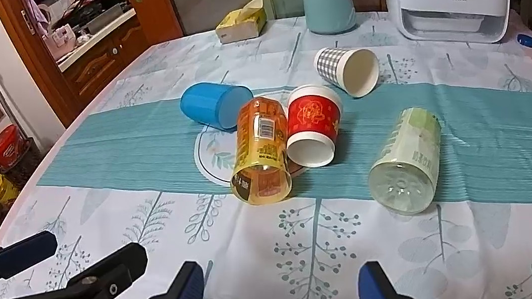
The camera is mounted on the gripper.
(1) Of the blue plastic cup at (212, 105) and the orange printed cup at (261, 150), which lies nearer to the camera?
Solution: The orange printed cup sits closer.
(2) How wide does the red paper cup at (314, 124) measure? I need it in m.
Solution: Approximately 0.057 meters.
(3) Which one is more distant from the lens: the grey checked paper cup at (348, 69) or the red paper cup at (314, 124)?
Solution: The grey checked paper cup.
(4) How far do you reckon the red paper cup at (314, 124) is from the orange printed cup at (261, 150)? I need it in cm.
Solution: They're about 6.5 centimeters apart.
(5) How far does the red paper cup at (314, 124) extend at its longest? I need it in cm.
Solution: Approximately 9.5 centimeters.
